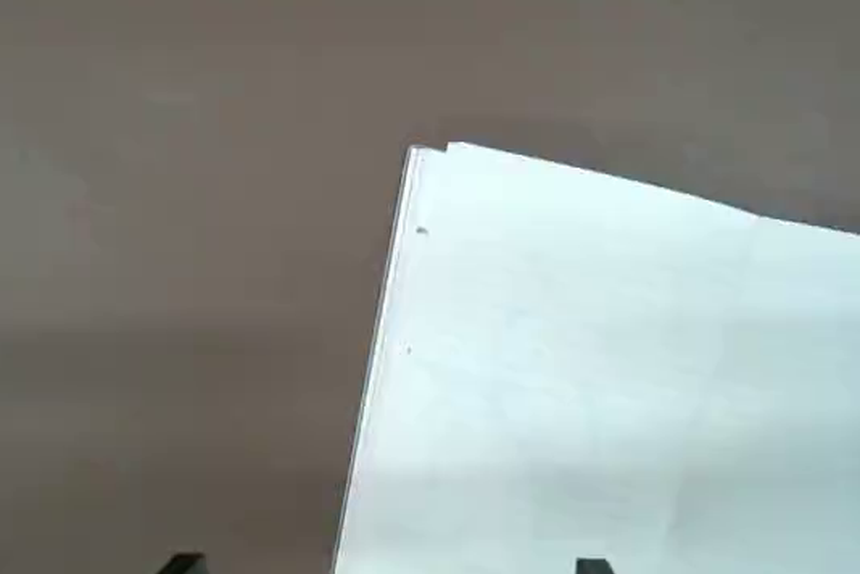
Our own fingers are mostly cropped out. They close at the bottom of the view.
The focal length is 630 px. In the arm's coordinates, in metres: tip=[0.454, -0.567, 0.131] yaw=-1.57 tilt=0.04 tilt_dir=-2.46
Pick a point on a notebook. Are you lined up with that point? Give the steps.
Notebook: pixel (680, 387)
Where the gripper would land: (407, 430)
Offset right in the picture ≈ 0.121 m
Offset up in the picture ≈ 0.020 m
Picture right, in the arm's axes = (cos(yaw), sin(yaw)) = (cos(-1.57), sin(-1.57)) = (0.001, -1.000)
Picture up, in the arm's axes = (-sin(yaw), cos(yaw)) = (1.000, 0.001)
Move = offset right * picture right + offset up * picture up = 0.121 * (0.001, -1.000) + 0.020 * (1.000, 0.001) = (0.020, -0.121) m
New position = tip + move = (0.454, -0.567) + (0.020, -0.121) = (0.474, -0.688) m
Length of the move = sqrt(0.020^2 + (-0.121)^2) = 0.123 m
Lined up (within 0.02 m)? 0.123 >= 0.02, so no
